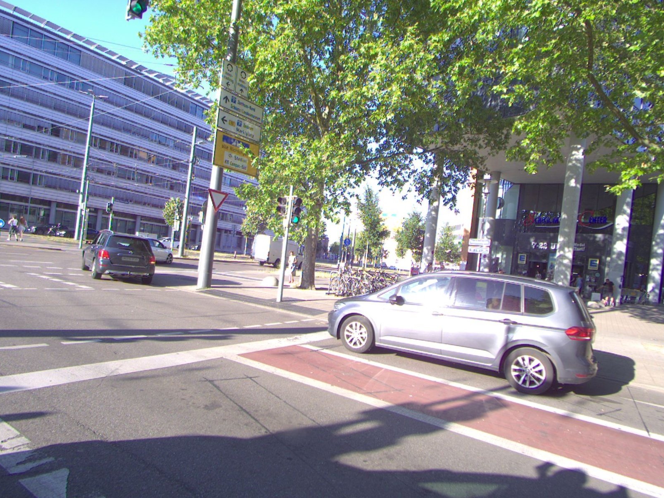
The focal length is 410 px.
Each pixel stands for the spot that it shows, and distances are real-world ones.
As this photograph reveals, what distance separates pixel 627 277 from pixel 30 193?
6481 cm

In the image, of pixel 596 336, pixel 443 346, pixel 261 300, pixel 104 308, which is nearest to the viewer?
pixel 596 336

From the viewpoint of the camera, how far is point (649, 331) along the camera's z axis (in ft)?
55.6

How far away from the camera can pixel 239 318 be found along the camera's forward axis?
31.1 ft

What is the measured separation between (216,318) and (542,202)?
126ft

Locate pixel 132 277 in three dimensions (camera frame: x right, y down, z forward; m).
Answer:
(-6.53, 0.90, 13.28)

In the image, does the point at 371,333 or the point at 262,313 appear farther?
the point at 262,313

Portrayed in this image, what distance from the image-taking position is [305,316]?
1099 cm

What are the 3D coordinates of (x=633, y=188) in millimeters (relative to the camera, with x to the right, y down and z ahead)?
(7780, -1493, 10726)

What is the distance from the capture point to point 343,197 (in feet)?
49.1

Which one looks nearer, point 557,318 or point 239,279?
point 557,318

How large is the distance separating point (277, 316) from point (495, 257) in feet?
109

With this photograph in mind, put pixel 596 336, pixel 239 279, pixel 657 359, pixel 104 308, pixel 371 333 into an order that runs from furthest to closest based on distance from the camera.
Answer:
pixel 239 279, pixel 657 359, pixel 104 308, pixel 371 333, pixel 596 336

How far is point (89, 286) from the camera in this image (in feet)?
37.5

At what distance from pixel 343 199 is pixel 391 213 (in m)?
35.3

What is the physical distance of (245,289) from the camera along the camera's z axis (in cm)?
1516

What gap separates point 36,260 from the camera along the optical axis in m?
17.0

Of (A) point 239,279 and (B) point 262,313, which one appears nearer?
(B) point 262,313

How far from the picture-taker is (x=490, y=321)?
6.18m

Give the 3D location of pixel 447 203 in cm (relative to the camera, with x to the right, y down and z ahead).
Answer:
(573, -214, 2053)

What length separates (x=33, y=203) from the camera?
52.9 metres

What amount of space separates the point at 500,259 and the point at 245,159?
31.9 m

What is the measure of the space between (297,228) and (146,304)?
6987mm
